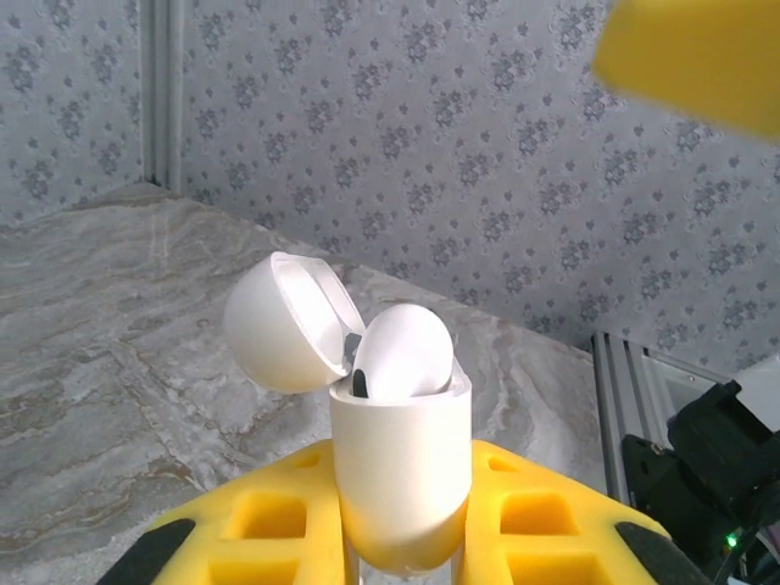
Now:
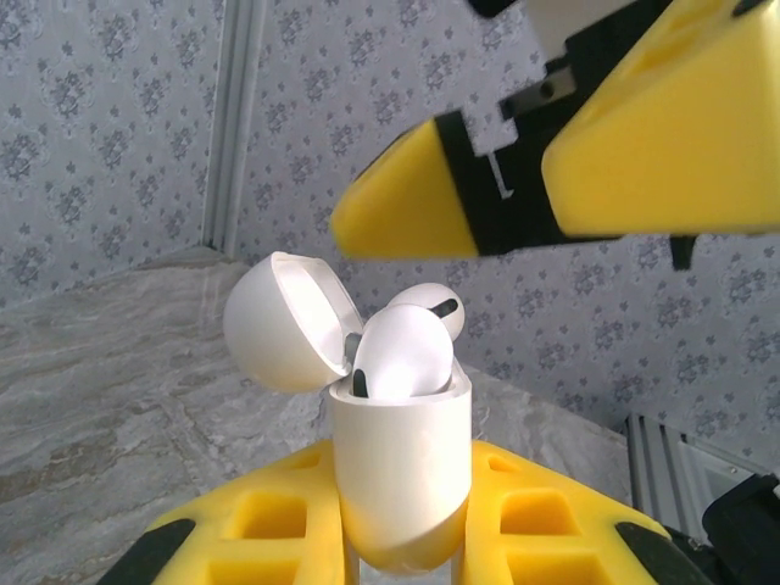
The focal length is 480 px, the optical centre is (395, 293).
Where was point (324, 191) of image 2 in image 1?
[273, 116]
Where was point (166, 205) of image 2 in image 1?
[96, 136]
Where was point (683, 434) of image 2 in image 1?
[645, 348]
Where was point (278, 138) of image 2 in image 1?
[217, 56]
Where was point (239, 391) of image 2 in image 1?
[196, 332]
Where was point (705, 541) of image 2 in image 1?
[666, 445]
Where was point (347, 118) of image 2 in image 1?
[293, 30]
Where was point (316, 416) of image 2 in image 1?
hidden
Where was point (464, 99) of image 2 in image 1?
[420, 3]
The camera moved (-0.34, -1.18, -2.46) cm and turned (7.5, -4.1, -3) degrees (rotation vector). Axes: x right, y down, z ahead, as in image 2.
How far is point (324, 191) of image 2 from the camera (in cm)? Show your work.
In image 1: (273, 116)
Lens distortion: small
With the camera's turn undone = (273, 116) rotated by (-7.5, 4.1, 3) degrees = (320, 182)
Parallax in y = 182 − 191 = -9 px, too small to triangulate
Estimated depth ≈ 75.9 cm
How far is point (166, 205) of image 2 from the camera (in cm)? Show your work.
In image 1: (96, 136)
Lens distortion: small
With the camera's turn undone = (96, 136) rotated by (-7.5, 4.1, 3) degrees = (157, 194)
Parallax in y = 194 − 205 = -11 px
Pixels from centre = 194 − 293 = -99 px
Depth = (focal length × move down − pixels from centre × move ahead) / parallax = (480 × (-1.18) − (-99) × (-2.46)) / (-11) = (-566.4 − 243.54) / (-11) = -809.94 / (-11) = 73.6 cm
